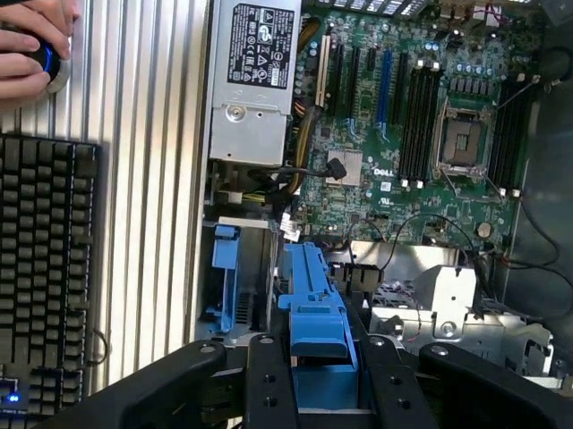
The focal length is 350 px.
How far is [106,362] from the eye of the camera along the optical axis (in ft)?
1.618

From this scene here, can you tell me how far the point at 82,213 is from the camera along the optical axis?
0.429m

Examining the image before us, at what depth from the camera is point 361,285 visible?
40.4cm

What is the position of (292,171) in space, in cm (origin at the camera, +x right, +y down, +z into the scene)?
(0.6, -5.0, 37.0)

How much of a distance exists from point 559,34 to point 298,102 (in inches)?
13.24

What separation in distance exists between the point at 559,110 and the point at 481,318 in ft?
0.901

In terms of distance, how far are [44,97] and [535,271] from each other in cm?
66.5

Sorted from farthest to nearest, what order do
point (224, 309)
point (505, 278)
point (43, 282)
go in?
point (505, 278) → point (43, 282) → point (224, 309)

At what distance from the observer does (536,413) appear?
0.078m

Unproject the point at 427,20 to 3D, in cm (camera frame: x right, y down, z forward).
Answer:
(18.0, -25.4, 44.5)

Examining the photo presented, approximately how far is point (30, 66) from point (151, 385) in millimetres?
434

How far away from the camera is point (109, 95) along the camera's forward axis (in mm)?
450

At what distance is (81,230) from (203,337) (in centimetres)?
21.9

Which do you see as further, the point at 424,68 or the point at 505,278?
the point at 505,278

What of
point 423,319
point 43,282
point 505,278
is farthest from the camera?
point 505,278

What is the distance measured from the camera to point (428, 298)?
0.417 meters

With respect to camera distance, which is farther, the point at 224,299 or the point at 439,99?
the point at 439,99

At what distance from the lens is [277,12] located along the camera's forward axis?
291mm

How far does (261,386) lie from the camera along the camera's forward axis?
3.29 inches

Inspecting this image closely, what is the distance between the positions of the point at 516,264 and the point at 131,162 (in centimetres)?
53.3

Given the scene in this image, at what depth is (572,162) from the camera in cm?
40.3

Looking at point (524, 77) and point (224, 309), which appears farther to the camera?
point (524, 77)

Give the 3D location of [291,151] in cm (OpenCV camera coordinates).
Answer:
(0.6, -7.7, 40.5)
